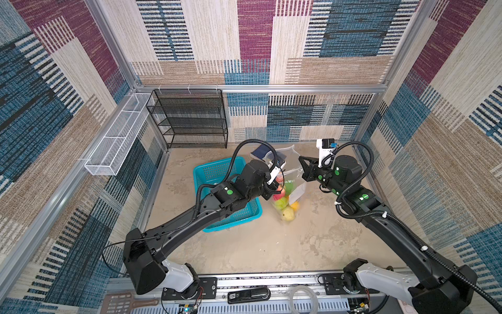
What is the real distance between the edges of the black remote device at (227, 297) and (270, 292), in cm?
15.5
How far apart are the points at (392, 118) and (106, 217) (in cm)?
130.4
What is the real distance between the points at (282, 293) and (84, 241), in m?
0.72
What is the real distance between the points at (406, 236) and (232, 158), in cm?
47.1
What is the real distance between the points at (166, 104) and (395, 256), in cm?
110.7
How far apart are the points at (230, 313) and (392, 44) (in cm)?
123.6
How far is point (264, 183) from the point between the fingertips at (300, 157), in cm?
18.6
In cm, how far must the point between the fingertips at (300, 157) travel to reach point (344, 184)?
21.1
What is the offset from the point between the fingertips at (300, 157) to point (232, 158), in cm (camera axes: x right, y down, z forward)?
-23.3, 0.5, -13.3
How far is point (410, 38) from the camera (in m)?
0.79
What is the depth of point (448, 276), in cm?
39.1
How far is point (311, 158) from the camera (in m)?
0.66
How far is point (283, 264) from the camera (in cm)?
80.3
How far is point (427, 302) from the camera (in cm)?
41.5
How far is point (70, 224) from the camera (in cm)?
61.5
